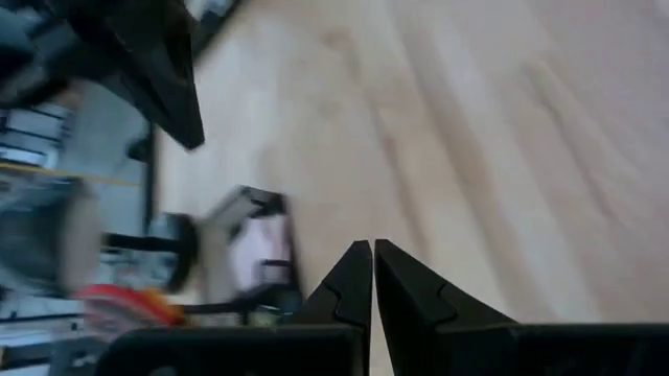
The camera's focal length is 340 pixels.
which is deeper the surface at 638,72 or the surface at 313,183
Answer:
The surface at 313,183.
which is deeper the surface at 349,116 or the surface at 165,120
Answer:
The surface at 349,116.
which is deeper the surface at 518,193 or the surface at 307,83
Answer:
The surface at 307,83.
Estimate, in the real 3D scene, the distance from the surface at 313,183 to the surface at 349,116. Answer in centimeters.
Answer:
7.5 centimetres.
depth from camera for the surface at 590,87
Answer in centimeters.
Answer:
19.6 centimetres.
The surface at 307,83 is how far from the surface at 165,120? Answer in centimeters.
Answer:
22.0 centimetres.
